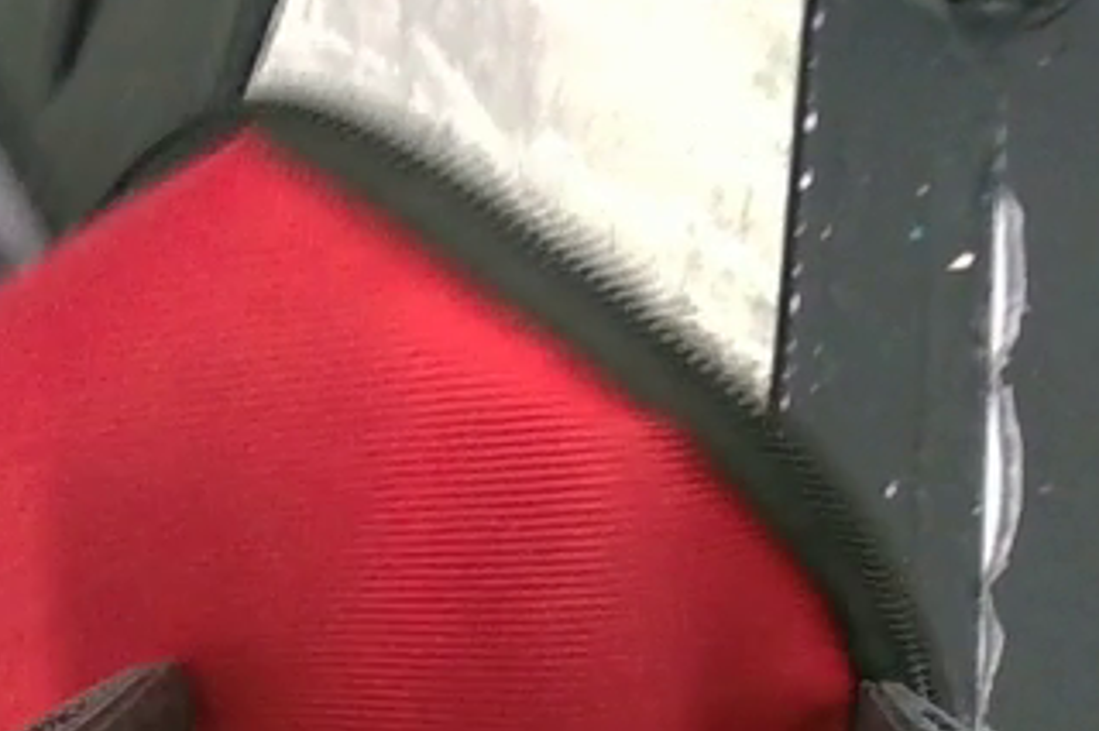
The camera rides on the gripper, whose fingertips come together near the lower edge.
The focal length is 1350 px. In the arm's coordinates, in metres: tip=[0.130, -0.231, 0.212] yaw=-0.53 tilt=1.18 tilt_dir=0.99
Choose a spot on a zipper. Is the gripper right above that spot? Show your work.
Zipper: at (523, 255)
Going straight down, the gripper lands at: (515, 707)
Gap right in the image ≈ -0.002 m
Gap up in the image ≈ 0.043 m
Image right, in the arm's axes = (cos(yaw), sin(yaw)) = (cos(-0.53), sin(-0.53)) = (0.863, -0.506)
Image up, in the arm's axes = (-sin(yaw), cos(yaw)) = (0.506, 0.863)
Move = gap right * image right + gap up * image up = -0.002 * (0.863, -0.506) + 0.043 * (0.506, 0.863) = (0.020, 0.038) m
Goal = tip + move = (0.130, -0.231) + (0.020, 0.038) = (0.150, -0.193) m
Length of the move = sqrt(0.020^2 + 0.038^2) = 0.043 m
Lined up (within 0.02 m)? 0.043 >= 0.02, so no
